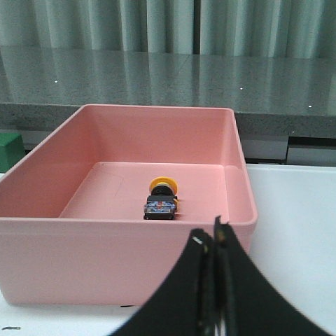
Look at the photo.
In the image from the wrist camera, what shift lines the gripper up on the pink plastic bin at (26, 260) (inches)?
6 inches to the left and 4 inches down, roughly.
how far forward along the gripper's pointing direction is the pink plastic bin at (26, 260) relative to the finger tips
Use inches.
6 inches from the fingertips.
